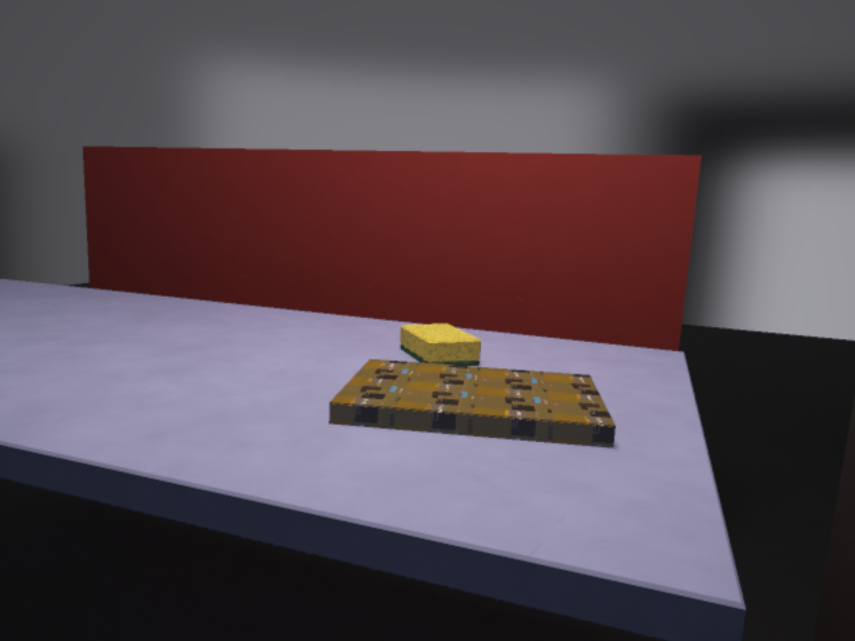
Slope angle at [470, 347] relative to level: 88°
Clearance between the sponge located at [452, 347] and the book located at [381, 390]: 0.05 metres
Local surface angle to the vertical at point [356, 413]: 1°
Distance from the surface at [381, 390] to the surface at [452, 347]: 0.18 metres
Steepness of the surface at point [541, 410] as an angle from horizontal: 0°
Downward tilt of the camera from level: 10°
